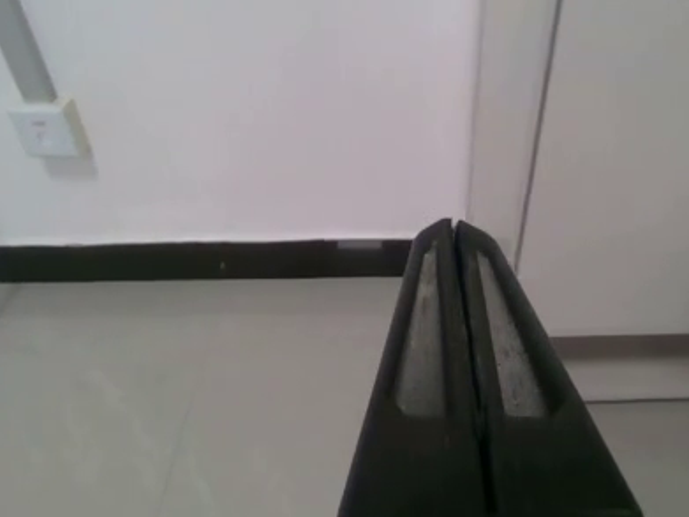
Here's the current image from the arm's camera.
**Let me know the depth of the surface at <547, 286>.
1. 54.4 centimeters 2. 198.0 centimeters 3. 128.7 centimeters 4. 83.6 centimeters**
1

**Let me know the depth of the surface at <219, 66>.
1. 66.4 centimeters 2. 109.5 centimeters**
1

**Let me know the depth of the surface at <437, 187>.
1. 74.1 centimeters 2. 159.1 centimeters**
1

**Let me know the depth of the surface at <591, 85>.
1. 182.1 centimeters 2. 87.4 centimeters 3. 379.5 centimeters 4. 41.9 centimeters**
4

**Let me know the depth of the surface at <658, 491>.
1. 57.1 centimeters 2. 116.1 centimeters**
1

